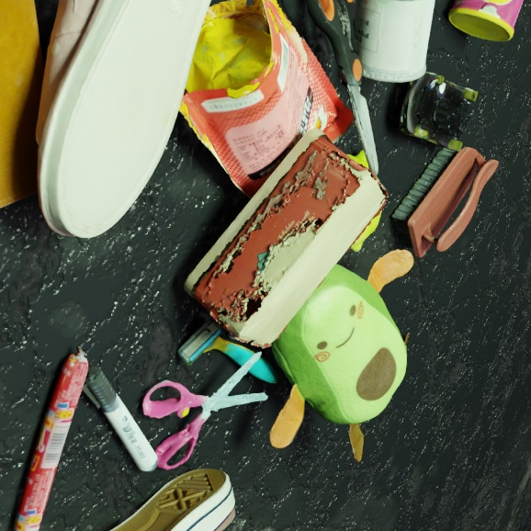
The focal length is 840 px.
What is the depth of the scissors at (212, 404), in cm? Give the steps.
Edge pixels: (143, 397), (260, 360)
True size parallel to the image plane: about 10.6 cm
Size in pixels = sqrt((260 - 143)^2 + (397 - 360)^2) = 123 px
Distance from the camera = focal length * true size / size in pixels = 840 * 10.6 / 123 = 72.4 cm
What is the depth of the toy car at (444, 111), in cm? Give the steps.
Edge pixels: (404, 98), (468, 120)
True size parallel to the image plane: about 7.2 cm
Size in pixels = sqrt((468 - 404)^2 + (120 - 98)^2) = 68 px
Distance from the camera = focal length * true size / size in pixels = 840 * 7.2 / 68 = 88.9 cm
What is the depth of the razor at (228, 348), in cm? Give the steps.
Edge pixels: (177, 352), (274, 374)
True size parallel to the image plane: about 8.8 cm
Size in pixels = sqrt((274 - 177)^2 + (374 - 352)^2) = 99 px
Distance from the camera = focal length * true size / size in pixels = 840 * 8.8 / 99 = 74.7 cm
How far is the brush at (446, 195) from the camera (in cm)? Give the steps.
Edge pixels: (488, 159), (414, 257)
True size parallel to the image plane: about 14.0 cm
Size in pixels = sqrt((488 - 414)^2 + (257 - 159)^2) = 123 px
Distance from the camera = focal length * true size / size in pixels = 840 * 14.0 / 123 = 95.6 cm
